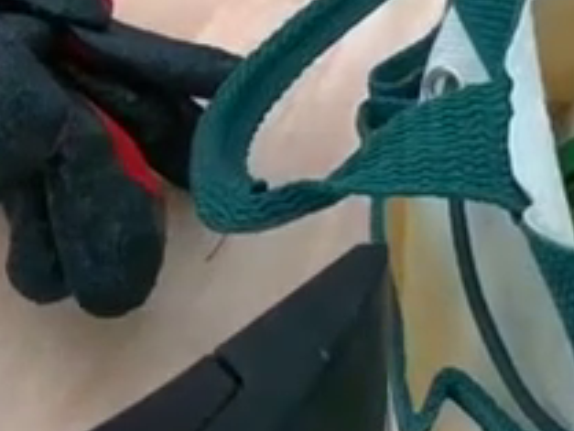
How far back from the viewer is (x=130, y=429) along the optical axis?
2.62 inches

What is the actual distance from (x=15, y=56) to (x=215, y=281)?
0.088m

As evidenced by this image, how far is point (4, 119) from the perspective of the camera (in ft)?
0.673

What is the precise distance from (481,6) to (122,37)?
0.432 feet

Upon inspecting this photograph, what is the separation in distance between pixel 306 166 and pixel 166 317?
71mm

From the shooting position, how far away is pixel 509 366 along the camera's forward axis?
141 millimetres

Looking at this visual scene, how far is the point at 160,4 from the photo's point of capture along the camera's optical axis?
13.01 inches

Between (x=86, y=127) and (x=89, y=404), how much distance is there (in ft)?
0.235

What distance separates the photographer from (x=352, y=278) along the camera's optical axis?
0.312 feet

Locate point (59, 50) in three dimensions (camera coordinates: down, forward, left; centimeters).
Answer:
(-4.4, 24.6, 5.9)

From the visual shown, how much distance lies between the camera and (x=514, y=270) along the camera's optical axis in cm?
13.7

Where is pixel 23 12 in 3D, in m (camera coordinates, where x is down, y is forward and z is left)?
(-0.055, 0.248, 0.069)

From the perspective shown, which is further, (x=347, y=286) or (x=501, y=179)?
(x=501, y=179)

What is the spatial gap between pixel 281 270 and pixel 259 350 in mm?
198

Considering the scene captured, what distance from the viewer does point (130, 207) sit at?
0.229 metres

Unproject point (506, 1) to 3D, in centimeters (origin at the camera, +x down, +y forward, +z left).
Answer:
(-3.6, 14.5, -3.7)

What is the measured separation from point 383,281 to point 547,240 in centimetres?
3.8

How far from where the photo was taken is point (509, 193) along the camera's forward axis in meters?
0.125

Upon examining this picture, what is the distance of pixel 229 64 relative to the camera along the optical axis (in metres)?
0.258
